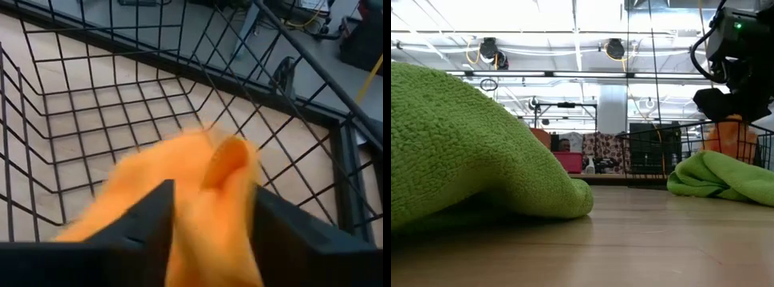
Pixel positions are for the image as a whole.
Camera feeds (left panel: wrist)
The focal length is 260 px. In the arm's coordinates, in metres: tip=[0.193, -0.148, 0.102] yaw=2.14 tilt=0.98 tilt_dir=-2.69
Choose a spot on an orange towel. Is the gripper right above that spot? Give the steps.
Orange towel: at (193, 183)
Going straight down, the gripper lands at: (211, 188)
Offset right in the image ≈ -0.009 m
Offset up in the image ≈ 0.000 m
Image right, in the arm's axes = (cos(yaw), sin(yaw)) = (cos(2.14), sin(2.14)) = (-0.539, 0.842)
Image up, in the arm's axes = (-sin(yaw), cos(yaw)) = (-0.842, -0.539)
Move = offset right × image right + offset up × image up = -0.009 × (-0.539, 0.842) + 0.000 × (-0.842, -0.539) = (0.005, -0.008) m
Goal = tip + move = (0.193, -0.148) + (0.005, -0.008) = (0.198, -0.156) m
Length of the move = √(0.005² + (-0.008)²) = 0.009 m
Lined up (within 0.02 m)? 0.009 < 0.02, so yes
